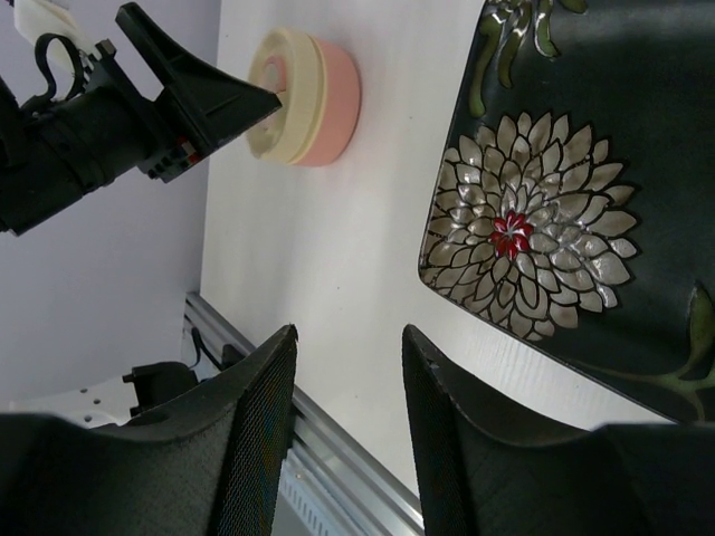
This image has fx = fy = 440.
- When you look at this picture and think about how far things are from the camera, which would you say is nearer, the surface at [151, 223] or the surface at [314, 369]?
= surface at [314, 369]
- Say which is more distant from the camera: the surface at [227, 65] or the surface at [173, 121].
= surface at [227, 65]
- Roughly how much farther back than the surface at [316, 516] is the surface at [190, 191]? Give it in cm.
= 28.7
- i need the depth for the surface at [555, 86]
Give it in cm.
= 24.1
